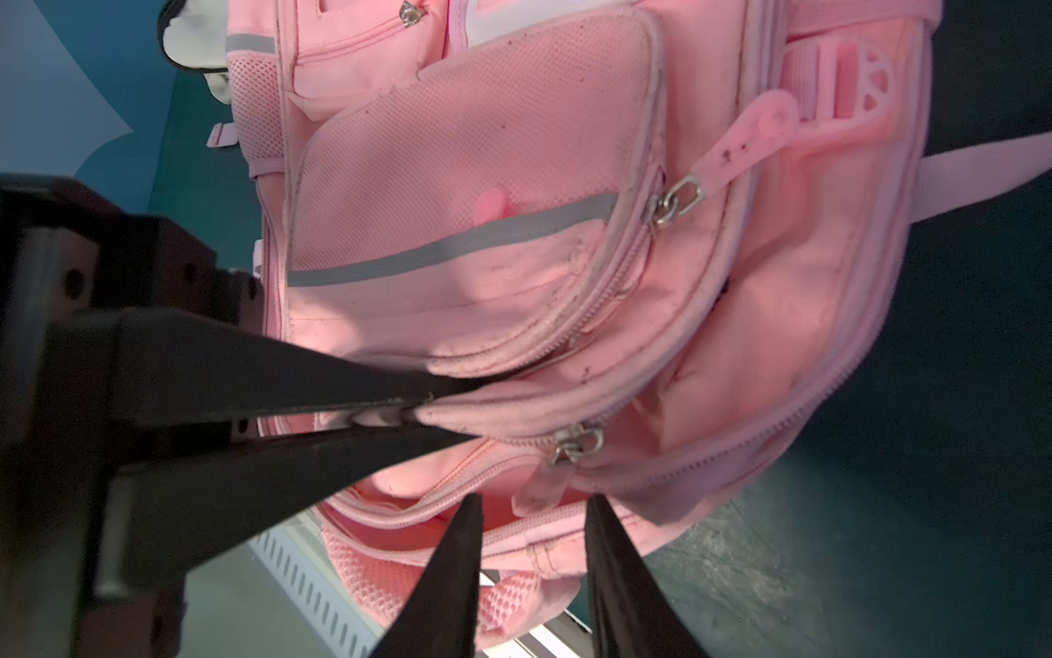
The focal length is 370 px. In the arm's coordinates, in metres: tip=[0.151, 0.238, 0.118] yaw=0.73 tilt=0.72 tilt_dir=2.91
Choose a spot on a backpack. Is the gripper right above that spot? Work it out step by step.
Backpack: pixel (593, 204)
Where the gripper would land: (561, 499)
Gap right in the picture ≈ 0.014 m
Gap up in the picture ≈ 0.087 m
Picture right, in the arm's axes = (cos(yaw), sin(yaw)) = (cos(0.73), sin(0.73)) = (0.745, 0.667)
Picture up, in the arm's axes = (-sin(yaw), cos(yaw)) = (-0.667, 0.745)
Move = gap right × picture right + gap up × picture up = 0.014 × (0.745, 0.667) + 0.087 × (-0.667, 0.745) = (-0.048, 0.074) m
Target = tip + move = (0.151, 0.238) + (-0.048, 0.074) = (0.103, 0.312) m
Length of the move = √((-0.048)² + 0.074²) = 0.088 m
Lined up (within 0.02 m)? 0.088 ≥ 0.02, so no
